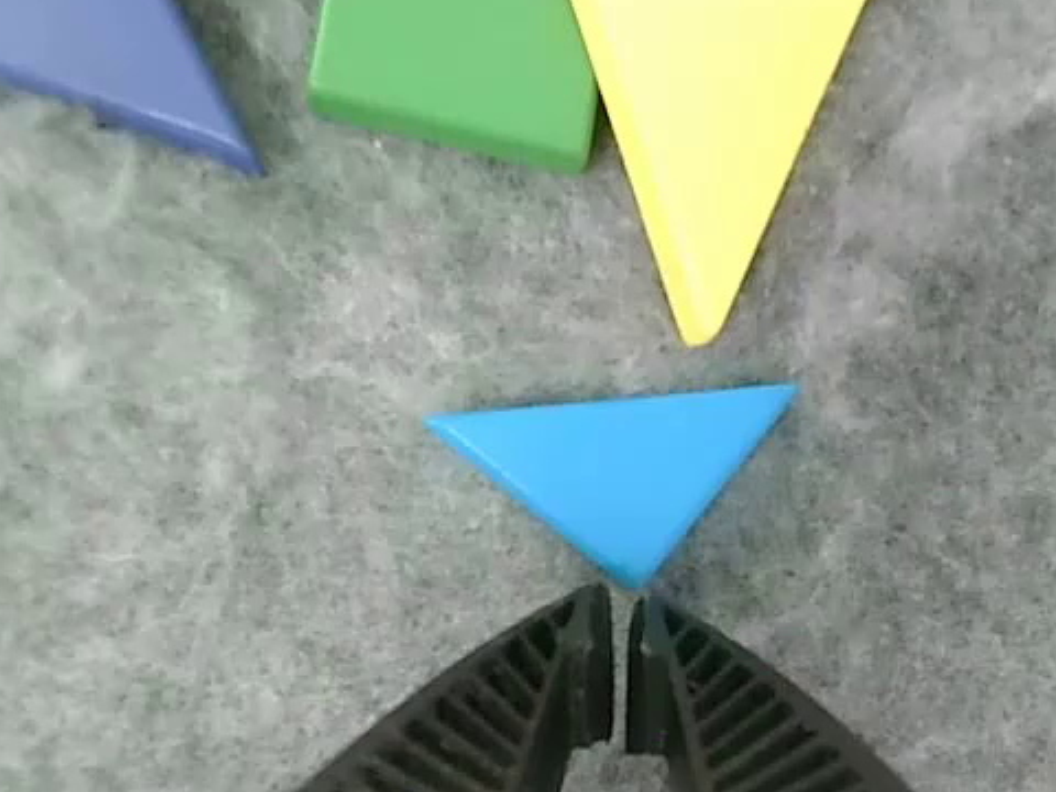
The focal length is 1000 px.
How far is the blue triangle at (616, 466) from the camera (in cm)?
12.6
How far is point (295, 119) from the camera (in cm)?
12.8
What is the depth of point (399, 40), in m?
0.123
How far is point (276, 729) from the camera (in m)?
0.124
